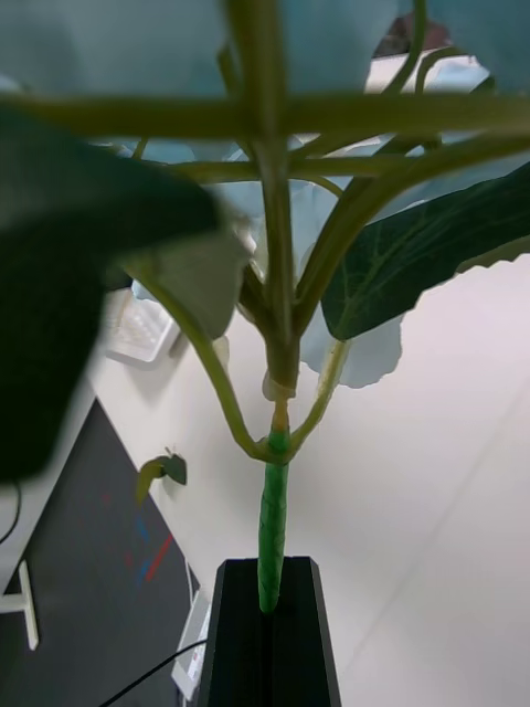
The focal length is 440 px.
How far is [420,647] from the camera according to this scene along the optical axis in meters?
0.355

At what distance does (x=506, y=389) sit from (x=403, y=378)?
0.313 feet

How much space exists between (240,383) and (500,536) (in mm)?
366

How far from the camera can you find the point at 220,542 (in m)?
0.556

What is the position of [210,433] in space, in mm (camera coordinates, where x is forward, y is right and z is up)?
(632, -71, -114)

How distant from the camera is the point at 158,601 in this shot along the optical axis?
1.809m

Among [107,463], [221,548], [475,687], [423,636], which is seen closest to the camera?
[475,687]

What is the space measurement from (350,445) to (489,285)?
0.675 feet

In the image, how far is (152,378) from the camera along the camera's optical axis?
2.608 ft

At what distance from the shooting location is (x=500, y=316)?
0.381m

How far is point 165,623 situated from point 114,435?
41.66 inches

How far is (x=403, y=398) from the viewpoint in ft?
1.402

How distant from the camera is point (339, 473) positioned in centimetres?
45.7

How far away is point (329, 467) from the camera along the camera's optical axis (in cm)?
46.8

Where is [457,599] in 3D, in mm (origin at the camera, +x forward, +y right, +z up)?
(345, 159, -196)

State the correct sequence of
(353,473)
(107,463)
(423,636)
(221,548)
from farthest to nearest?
1. (107,463)
2. (221,548)
3. (353,473)
4. (423,636)

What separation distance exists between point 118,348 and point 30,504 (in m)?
2.675

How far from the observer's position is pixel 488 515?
1.132ft

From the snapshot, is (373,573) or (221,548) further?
(221,548)

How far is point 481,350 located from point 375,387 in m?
0.110

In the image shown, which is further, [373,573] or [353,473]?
[353,473]

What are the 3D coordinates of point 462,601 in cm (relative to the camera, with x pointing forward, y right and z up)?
(34.2, 16.2, -19.7)
